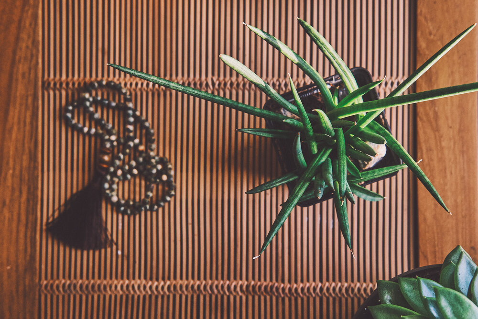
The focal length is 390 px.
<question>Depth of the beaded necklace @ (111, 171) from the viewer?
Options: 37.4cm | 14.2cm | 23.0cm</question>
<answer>37.4cm</answer>
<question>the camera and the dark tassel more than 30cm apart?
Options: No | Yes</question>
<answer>Yes</answer>
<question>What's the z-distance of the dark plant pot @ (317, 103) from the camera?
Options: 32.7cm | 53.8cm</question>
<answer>32.7cm</answer>
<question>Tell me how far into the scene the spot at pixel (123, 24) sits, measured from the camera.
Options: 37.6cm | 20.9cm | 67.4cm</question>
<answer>37.6cm</answer>
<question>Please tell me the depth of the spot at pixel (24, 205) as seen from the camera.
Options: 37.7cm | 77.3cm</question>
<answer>37.7cm</answer>
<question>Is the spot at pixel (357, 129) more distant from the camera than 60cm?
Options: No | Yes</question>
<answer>No</answer>
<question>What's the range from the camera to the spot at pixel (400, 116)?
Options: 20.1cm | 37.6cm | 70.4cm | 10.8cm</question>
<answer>37.6cm</answer>
